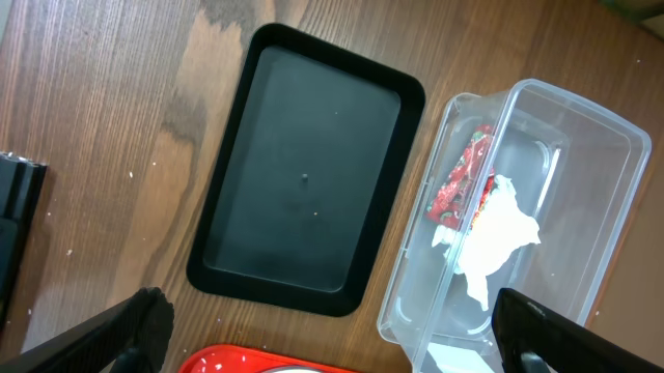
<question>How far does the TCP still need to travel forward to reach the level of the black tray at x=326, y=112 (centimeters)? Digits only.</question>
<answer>29.7</answer>
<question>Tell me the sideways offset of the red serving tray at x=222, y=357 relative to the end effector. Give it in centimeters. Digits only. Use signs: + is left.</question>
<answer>12.3</answer>
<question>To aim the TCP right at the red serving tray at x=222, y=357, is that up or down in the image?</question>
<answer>down</answer>
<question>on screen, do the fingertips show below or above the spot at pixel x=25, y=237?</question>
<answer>below</answer>
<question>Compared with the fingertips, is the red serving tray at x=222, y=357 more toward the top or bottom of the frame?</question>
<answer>bottom</answer>
